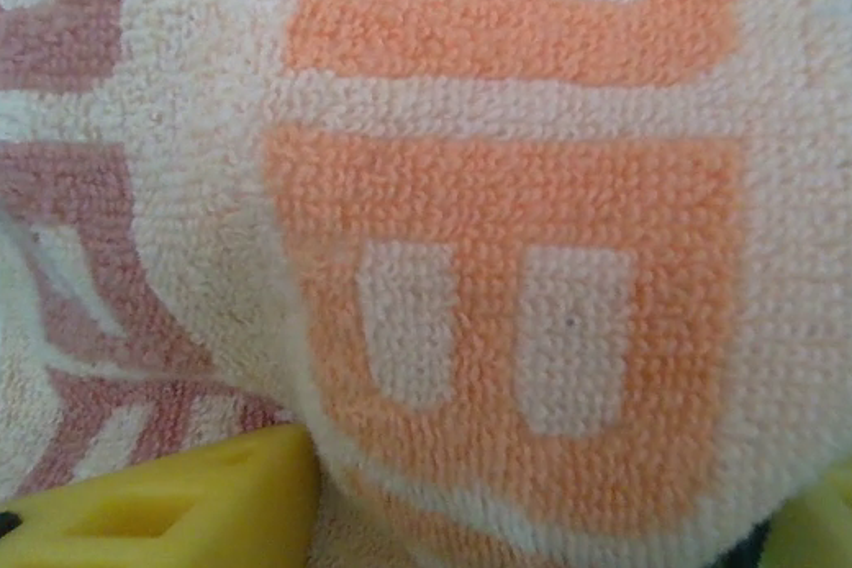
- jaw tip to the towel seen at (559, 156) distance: 5 centimetres
